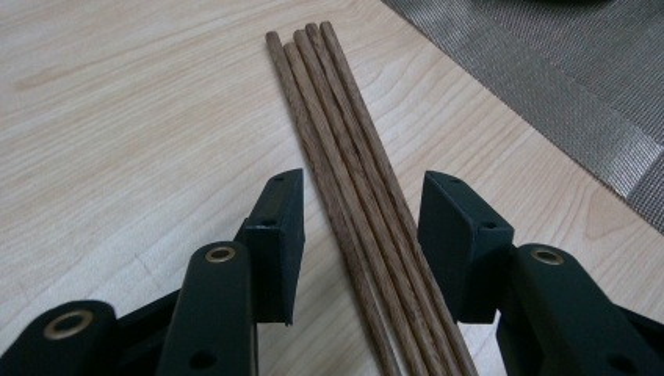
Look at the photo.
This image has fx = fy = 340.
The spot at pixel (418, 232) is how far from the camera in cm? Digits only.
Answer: 11.1
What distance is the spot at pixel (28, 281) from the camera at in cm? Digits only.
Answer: 12.5
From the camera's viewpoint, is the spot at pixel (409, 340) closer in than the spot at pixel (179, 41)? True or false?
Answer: true
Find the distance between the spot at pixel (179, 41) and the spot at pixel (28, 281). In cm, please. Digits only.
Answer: 12.9
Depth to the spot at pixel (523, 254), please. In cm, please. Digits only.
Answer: 7.1
